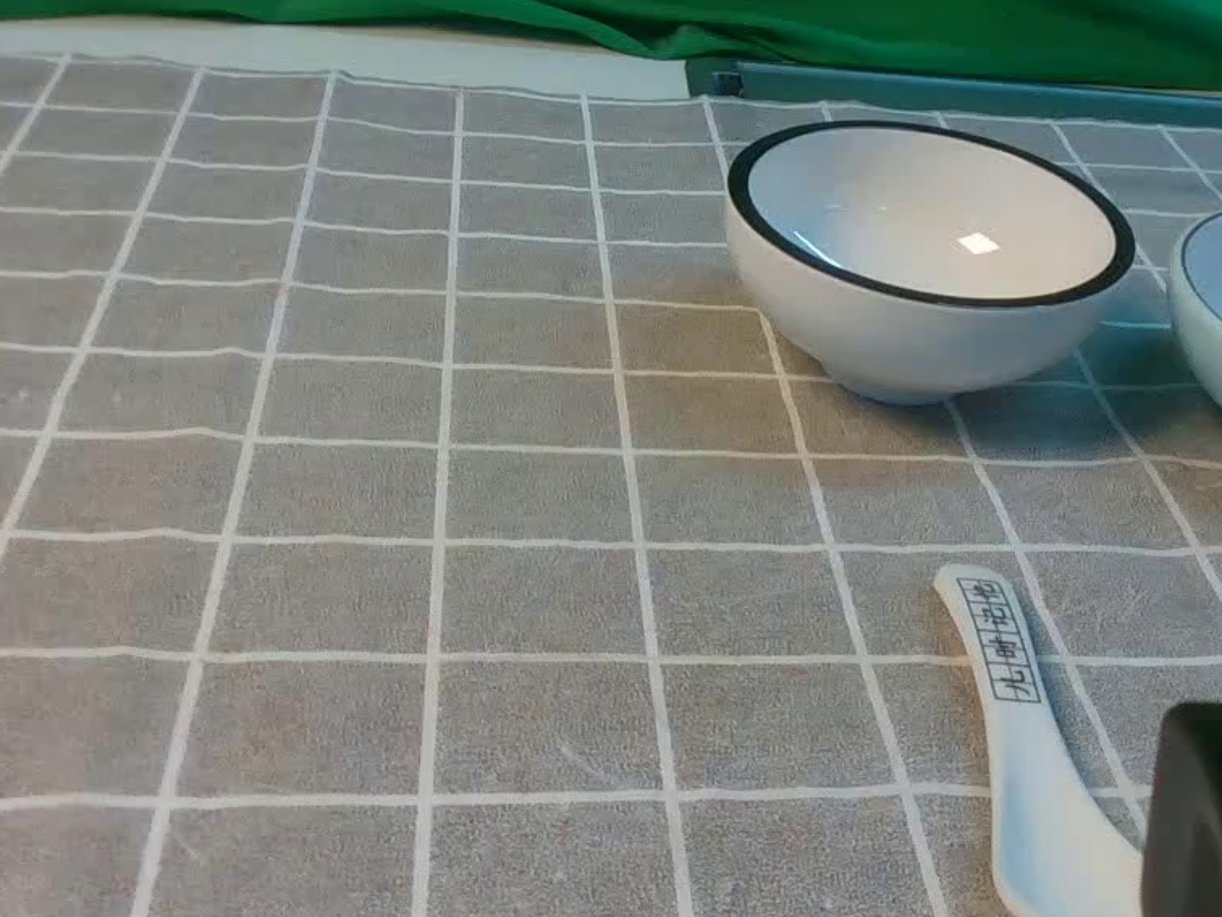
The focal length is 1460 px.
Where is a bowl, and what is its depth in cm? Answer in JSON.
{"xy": [931, 249], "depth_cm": 44.7}
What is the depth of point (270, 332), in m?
0.41
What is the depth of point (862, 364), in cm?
39.1
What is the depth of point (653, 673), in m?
0.32
